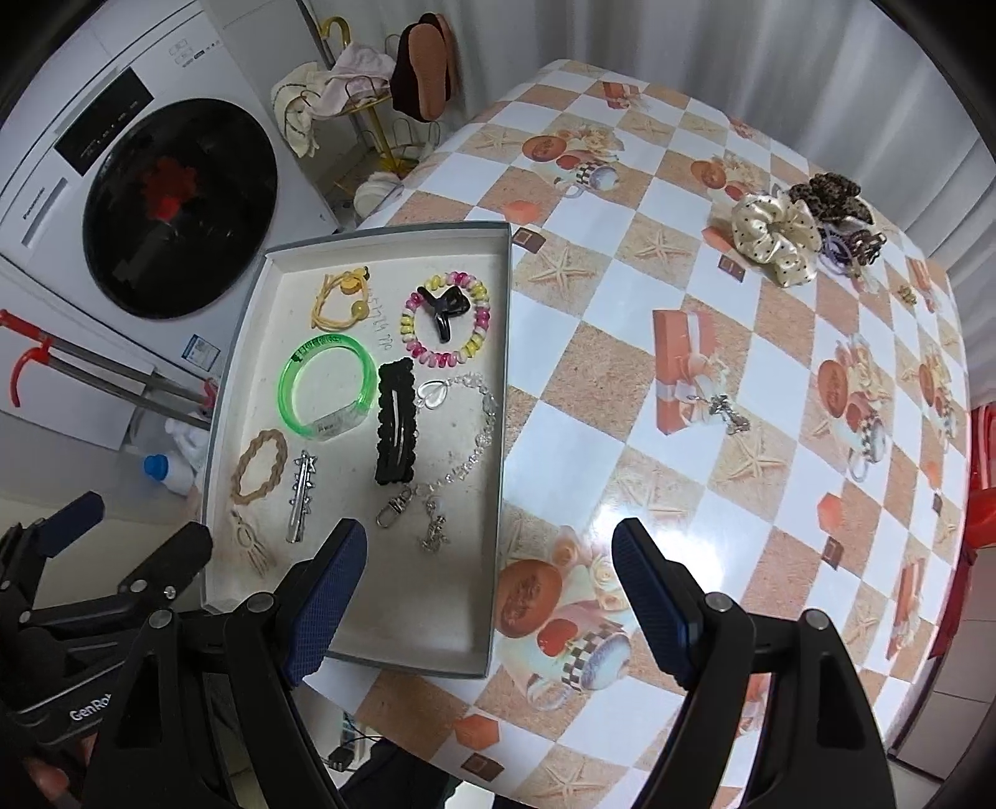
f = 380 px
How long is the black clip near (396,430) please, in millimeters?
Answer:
around 81 millimeters
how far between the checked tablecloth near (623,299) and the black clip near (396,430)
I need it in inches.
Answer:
The distance is about 7.4 inches.
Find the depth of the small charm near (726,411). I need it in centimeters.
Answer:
Estimated at 23.3 centimeters.
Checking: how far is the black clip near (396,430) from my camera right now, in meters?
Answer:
0.239 meters or so.
